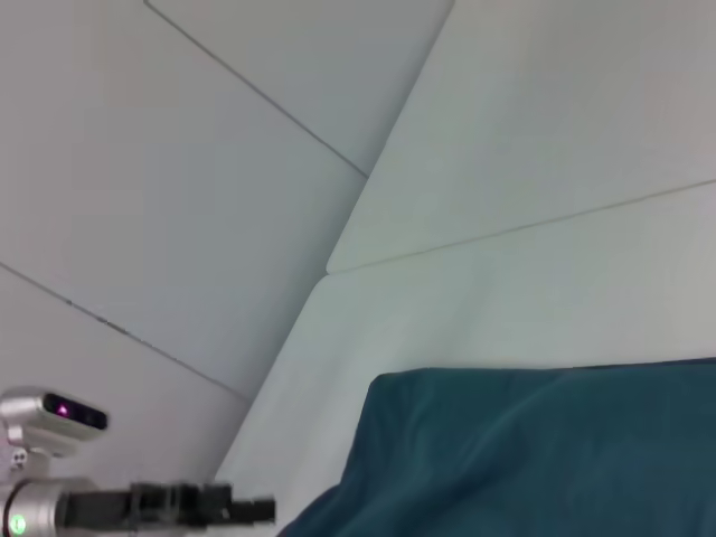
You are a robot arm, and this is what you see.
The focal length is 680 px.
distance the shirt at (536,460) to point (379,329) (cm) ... 33.1
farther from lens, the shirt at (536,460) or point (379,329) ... point (379,329)
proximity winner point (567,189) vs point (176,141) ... point (567,189)
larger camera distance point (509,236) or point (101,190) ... point (101,190)
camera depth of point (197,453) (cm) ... 98.8
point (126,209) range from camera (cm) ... 93.1
